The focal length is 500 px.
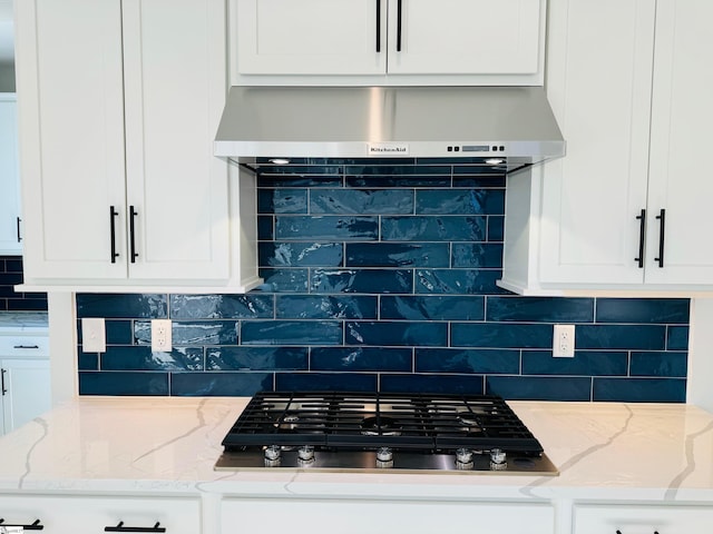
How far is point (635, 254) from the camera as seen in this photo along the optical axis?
158 centimetres

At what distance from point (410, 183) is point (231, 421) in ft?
3.63

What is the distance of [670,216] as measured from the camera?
158cm

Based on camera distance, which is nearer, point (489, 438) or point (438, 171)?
point (489, 438)

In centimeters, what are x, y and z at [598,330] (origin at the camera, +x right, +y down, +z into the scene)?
(95, 25, 194)

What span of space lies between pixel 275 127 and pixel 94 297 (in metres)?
1.09

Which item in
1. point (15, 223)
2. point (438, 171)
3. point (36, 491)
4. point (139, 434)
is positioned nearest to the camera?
point (36, 491)

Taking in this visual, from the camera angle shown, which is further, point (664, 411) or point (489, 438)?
point (664, 411)

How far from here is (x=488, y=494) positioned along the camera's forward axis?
133 cm

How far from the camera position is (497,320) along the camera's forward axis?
196 centimetres

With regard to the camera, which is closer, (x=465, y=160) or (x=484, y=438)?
(x=484, y=438)

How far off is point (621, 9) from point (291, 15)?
3.35 feet

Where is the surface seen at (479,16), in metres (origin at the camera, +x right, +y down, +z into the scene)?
(0.38, -0.77, 1.52)

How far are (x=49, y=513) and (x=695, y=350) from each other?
227cm

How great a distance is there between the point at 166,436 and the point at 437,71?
4.74 feet

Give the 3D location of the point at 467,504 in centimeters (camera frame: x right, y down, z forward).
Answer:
(30, 65, 134)

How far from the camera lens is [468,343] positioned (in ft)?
6.47

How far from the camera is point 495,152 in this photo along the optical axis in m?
1.39

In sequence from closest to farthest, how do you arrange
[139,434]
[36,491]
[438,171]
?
[36,491], [139,434], [438,171]

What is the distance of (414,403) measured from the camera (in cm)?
182

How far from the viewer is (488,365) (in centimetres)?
197

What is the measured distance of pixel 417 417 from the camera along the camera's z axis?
66.1 inches

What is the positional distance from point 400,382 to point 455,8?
1.35 m
